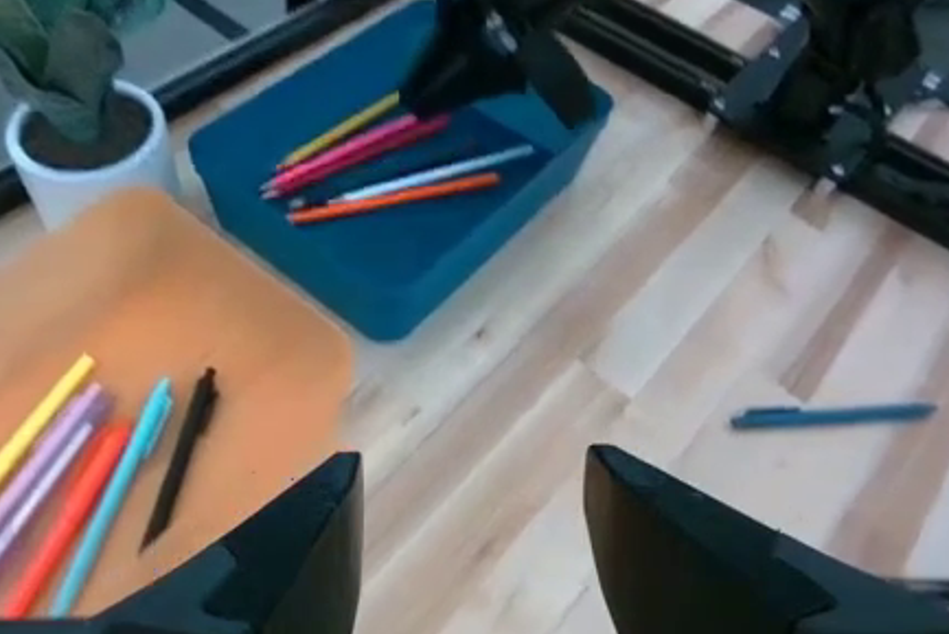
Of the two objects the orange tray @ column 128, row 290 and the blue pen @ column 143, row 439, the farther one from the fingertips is the orange tray.
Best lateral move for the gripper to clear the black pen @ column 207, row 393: right.
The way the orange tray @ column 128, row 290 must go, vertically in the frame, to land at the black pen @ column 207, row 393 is down.
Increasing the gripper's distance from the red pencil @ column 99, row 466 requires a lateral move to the right.
